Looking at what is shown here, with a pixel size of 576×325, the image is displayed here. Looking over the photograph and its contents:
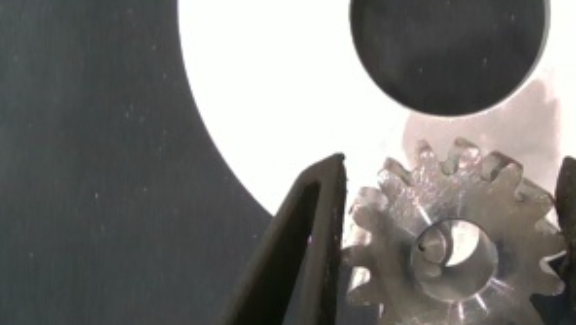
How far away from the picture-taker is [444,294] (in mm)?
115

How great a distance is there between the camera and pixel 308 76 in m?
0.16

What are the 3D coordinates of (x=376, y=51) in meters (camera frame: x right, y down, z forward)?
(0.023, -0.029, 0.165)

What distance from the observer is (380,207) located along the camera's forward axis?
115 mm

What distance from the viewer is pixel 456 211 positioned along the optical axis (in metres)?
0.11

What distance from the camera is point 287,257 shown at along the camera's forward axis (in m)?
0.10

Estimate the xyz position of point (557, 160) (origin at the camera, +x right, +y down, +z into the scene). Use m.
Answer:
(0.069, -0.001, 0.154)

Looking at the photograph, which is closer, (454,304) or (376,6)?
(454,304)

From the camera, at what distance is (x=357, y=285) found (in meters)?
0.12

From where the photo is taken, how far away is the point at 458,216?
112 mm

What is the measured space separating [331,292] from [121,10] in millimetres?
111

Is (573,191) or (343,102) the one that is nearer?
(573,191)

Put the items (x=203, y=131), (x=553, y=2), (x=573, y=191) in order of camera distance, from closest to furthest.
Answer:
1. (x=573, y=191)
2. (x=553, y=2)
3. (x=203, y=131)

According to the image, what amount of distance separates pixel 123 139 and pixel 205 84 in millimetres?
29

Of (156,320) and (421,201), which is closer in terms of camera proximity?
(421,201)

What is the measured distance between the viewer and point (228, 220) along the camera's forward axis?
0.18 meters

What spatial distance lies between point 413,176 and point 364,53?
6.0 centimetres

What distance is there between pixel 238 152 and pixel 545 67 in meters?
0.08

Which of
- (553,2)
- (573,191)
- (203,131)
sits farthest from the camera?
(203,131)

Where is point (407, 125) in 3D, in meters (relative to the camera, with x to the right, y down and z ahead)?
(0.031, -0.009, 0.160)

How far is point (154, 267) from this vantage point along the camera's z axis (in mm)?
184

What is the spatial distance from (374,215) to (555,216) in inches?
1.49

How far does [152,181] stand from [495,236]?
0.335 ft
